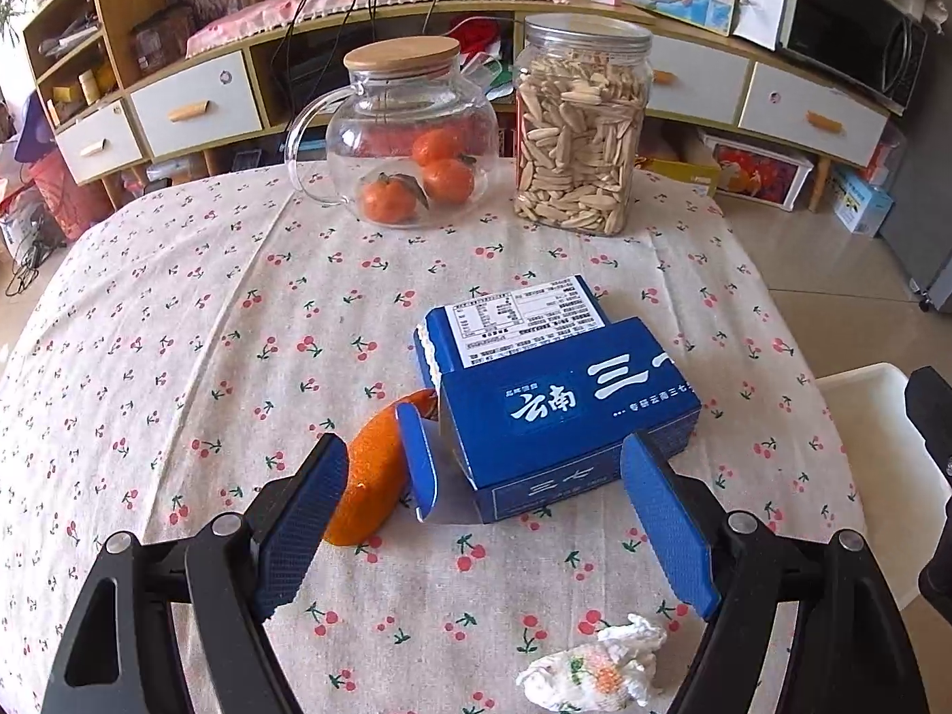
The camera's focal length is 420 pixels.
Query: Poking the white tissue wad so it drifts away from the wooden lid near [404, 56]: right or left side, as the camera sees it?
Result: Left
Query: If this photo were turned upside down, would the wooden lid show up to the left or right of the white tissue wad?
Result: Right
Query: If a cord tied at the lens exactly reached the white tissue wad, would it be too short for the wooden lid?
Result: Yes
Query: With depth measured from the camera, does `depth(the wooden lid) > depth(the white tissue wad)` hold?
Result: Yes
Query: Turn the image upside down: which of the wooden lid or the white tissue wad would now appear lower?
Result: The wooden lid
